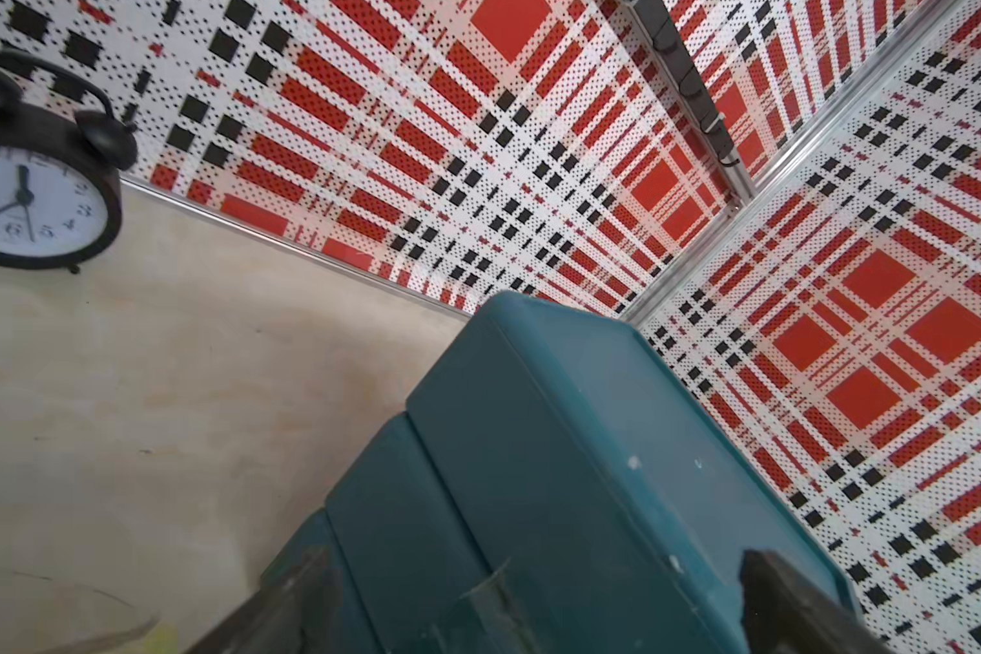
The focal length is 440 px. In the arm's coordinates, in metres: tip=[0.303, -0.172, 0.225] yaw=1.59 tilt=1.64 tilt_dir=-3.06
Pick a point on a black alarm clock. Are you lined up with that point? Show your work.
Black alarm clock: at (27, 183)
Where the gripper would land if it went straight down: below the picture
Error right in the picture: about -0.271 m
Error up in the picture: about 0.200 m
Picture right, in the arm's axes = (cos(yaw), sin(yaw)) = (cos(1.59), sin(1.59)) = (-0.019, 1.000)
Picture up, in the arm's axes = (-sin(yaw), cos(yaw)) = (-1.000, -0.019)
Move = error right * picture right + error up * picture up = -0.271 * (-0.019, 1.000) + 0.200 * (-1.000, -0.019) = (-0.195, -0.275) m
Target = tip + move = (0.303, -0.172) + (-0.195, -0.275) = (0.108, -0.447) m
Length of the move = sqrt((-0.195)^2 + (-0.275)^2) = 0.337 m
Lined up (within 0.02 m)? 0.337 >= 0.02, so no
